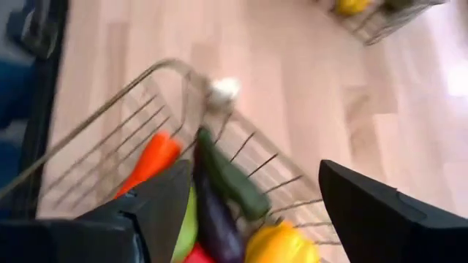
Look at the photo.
Input: Given the gripper's current pointing direction, how far ahead of the fingertips is the green cucumber near 231,183?
Output: 5.0in
Input: Given the gripper's current pointing direction, how far ahead of the fingertips is the carrot?
Output: 6.5in
Input: Alignment to the green cucumber near 231,183, two components please: lateral and vertical.
Output: 0.6in left; 3.4in down
Input: does the gripper's pointing line pass within 2in of the carrot
Output: no
